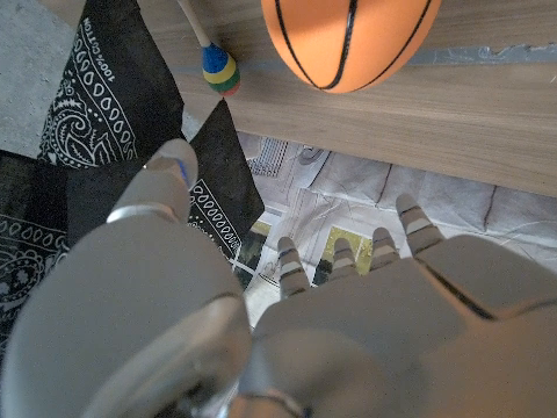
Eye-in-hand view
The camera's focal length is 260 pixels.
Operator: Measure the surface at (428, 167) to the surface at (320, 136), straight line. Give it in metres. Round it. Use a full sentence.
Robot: The Euclidean distance from the surface at (428, 167) to the surface at (320, 136) measures 0.23 metres.
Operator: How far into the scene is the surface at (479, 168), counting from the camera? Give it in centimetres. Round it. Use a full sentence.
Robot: Seen from the camera, the surface at (479, 168) lies at a depth of 38 centimetres.
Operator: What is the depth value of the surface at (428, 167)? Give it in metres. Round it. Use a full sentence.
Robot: The estimated depth of the surface at (428, 167) from the camera is 0.45 metres.
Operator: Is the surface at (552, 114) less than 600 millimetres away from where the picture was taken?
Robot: Yes
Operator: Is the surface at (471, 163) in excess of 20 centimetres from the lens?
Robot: Yes
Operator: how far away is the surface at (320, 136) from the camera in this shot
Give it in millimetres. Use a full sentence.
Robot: The estimated depth of the surface at (320, 136) from the camera is 570 millimetres.
